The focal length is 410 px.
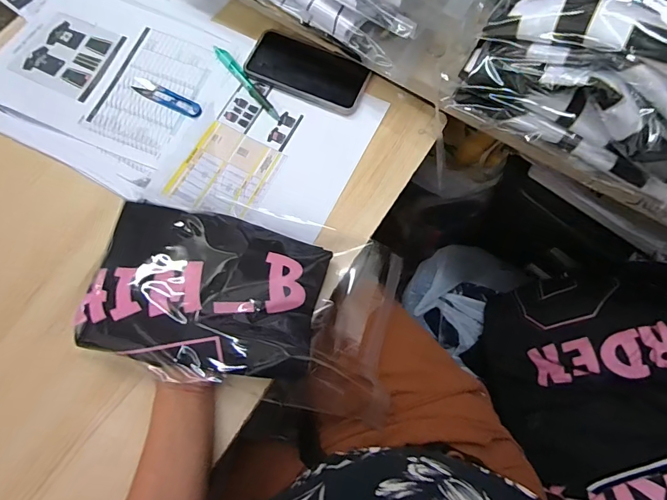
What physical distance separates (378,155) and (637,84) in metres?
0.279

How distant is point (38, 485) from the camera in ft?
1.429

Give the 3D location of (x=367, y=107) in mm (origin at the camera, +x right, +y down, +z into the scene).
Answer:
(47, -196, 564)

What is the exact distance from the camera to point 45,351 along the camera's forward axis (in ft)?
1.570

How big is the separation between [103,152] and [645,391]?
0.840 metres

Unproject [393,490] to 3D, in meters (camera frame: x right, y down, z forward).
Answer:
(0.038, 0.151, 0.257)

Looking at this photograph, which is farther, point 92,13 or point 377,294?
point 92,13

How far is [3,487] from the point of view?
430 millimetres

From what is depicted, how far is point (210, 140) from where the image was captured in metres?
0.547

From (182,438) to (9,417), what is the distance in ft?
0.689

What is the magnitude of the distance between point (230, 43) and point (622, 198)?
0.557 m

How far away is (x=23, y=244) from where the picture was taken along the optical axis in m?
0.511

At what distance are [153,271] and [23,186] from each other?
24.9 cm

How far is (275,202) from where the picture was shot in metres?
0.524

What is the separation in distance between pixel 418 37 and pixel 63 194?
0.491 m

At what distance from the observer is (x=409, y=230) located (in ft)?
3.509

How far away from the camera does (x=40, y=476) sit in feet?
1.434

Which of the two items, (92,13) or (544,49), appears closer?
(544,49)

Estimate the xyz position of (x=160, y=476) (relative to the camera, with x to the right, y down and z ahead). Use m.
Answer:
(-0.169, 0.221, 0.402)

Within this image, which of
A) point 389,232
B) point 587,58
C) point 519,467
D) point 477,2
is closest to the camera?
point 587,58

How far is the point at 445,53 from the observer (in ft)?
1.770

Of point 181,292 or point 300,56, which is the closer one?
point 181,292

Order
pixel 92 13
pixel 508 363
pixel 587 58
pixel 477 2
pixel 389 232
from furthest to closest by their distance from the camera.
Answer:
1. pixel 389 232
2. pixel 508 363
3. pixel 92 13
4. pixel 477 2
5. pixel 587 58
